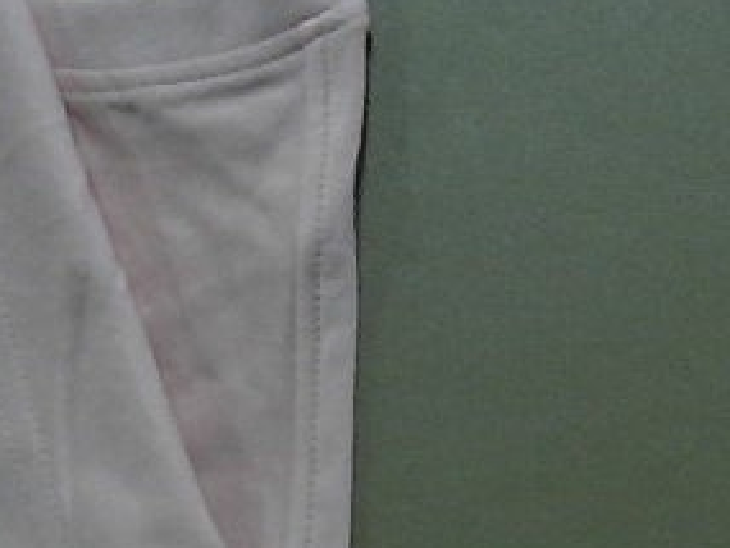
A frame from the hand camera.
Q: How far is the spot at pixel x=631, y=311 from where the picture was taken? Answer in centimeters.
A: 22.3 centimeters
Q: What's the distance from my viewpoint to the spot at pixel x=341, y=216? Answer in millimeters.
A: 234 millimeters
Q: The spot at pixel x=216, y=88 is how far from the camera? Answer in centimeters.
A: 24.2 centimeters
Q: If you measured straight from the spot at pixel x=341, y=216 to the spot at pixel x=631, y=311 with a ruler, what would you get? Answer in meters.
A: 0.059 meters
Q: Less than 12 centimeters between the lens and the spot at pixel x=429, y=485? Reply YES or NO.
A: NO
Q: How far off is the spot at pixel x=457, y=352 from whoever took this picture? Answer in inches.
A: 9.0 inches
